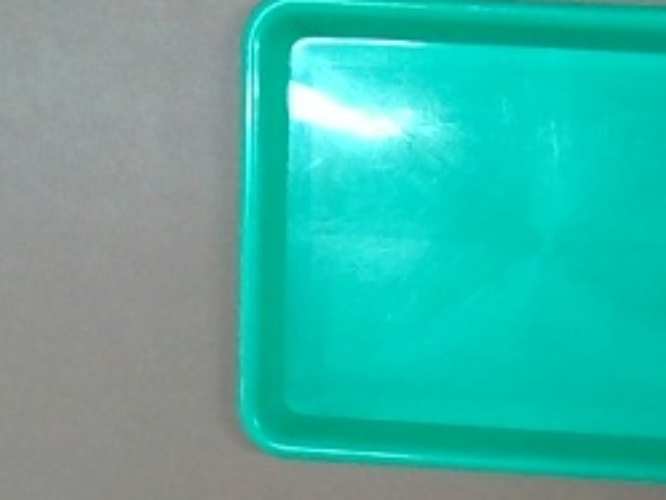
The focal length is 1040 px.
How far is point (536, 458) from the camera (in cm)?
58.9
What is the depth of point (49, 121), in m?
0.58
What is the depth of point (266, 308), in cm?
58.3
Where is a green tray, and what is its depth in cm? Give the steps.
Position in the image: (552, 252)
Endpoints: (544, 471), (568, 6)
Size in pixels = sqrt((568 - 544)**2 + (471 - 6)**2) = 466 px
Actual size ~ 25.0 cm
Depth = focal length * actual size / size in pixels = 1040 * 25.0 / 466 = 55.8 cm
